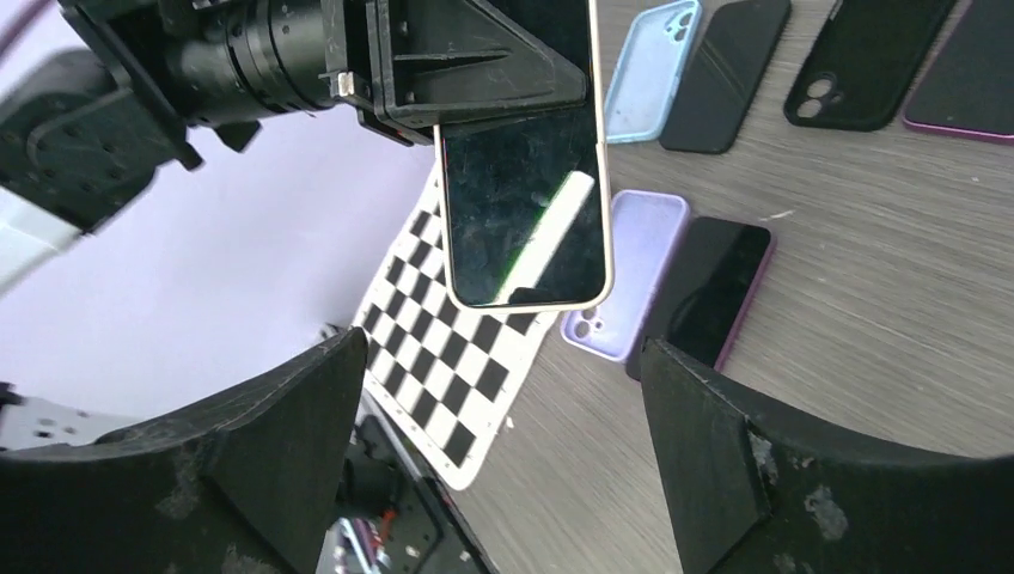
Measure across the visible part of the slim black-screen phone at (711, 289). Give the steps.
Real size ≈ 7.0 cm
Edge pixels: (667, 271), (748, 305)
Apparent size = √((748 − 667)² + (305 − 271)²) = 88 px
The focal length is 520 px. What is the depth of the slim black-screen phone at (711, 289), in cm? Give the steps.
Distance = focal length × real size ÷ apparent size = 520 × 7.0 ÷ 88 = 41.4 cm
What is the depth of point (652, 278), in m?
0.438
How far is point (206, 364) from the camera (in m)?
0.722
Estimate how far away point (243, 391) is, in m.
0.099
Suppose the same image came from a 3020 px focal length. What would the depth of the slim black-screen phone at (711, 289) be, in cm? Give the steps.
Distance = focal length × real size ÷ apparent size = 3020 × 7.0 ÷ 88 = 240.2 cm
